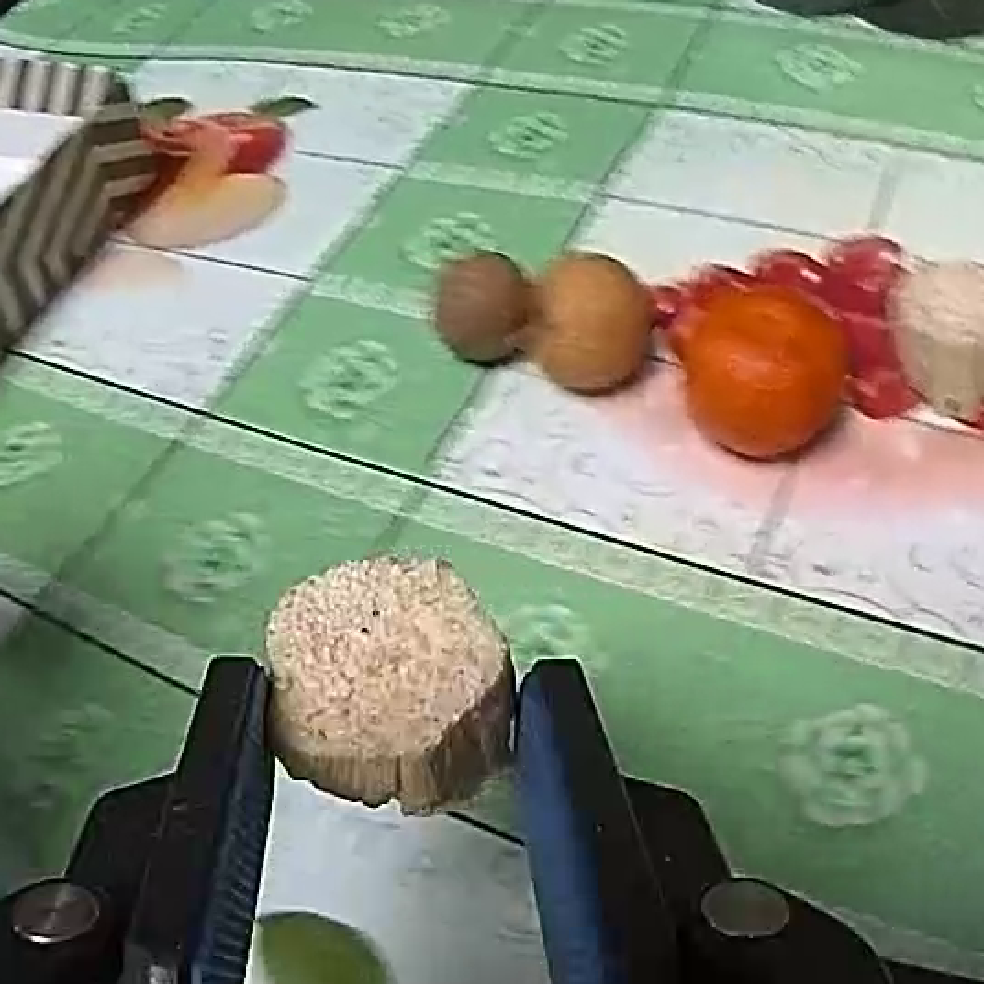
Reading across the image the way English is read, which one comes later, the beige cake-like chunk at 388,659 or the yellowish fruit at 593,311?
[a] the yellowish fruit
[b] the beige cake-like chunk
[a]
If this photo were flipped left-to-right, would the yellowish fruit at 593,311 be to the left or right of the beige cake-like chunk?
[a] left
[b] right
[a]
